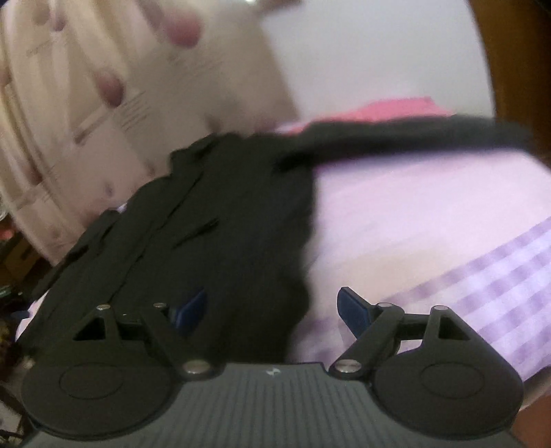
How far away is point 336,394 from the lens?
47 mm

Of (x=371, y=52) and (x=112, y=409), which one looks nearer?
(x=112, y=409)

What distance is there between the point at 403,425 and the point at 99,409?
0.061m

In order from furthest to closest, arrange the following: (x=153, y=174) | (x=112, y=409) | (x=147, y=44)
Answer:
(x=153, y=174) → (x=147, y=44) → (x=112, y=409)

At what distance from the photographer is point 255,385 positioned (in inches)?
2.00

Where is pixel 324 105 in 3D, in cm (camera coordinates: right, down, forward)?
(12.2, -33.1, 59.3)

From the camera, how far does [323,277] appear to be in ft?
0.631

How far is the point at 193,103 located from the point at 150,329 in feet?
2.157

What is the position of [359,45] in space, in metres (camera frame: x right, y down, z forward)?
(0.202, -0.464, 0.480)

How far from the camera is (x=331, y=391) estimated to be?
48 millimetres

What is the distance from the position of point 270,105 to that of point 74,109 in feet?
2.060

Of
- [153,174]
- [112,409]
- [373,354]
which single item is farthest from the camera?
[153,174]

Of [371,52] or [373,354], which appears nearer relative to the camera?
[373,354]

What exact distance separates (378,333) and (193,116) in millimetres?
684

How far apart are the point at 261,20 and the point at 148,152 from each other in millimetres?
483

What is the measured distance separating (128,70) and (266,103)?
398 millimetres

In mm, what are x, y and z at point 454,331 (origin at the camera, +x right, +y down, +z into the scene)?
(63, 34, 71)

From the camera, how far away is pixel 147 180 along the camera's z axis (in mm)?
717

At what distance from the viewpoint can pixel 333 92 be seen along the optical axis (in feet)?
1.862

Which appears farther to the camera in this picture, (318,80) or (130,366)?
(318,80)

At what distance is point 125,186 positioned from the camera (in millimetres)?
725

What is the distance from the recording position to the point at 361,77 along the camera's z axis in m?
0.532

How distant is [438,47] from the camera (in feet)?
1.392
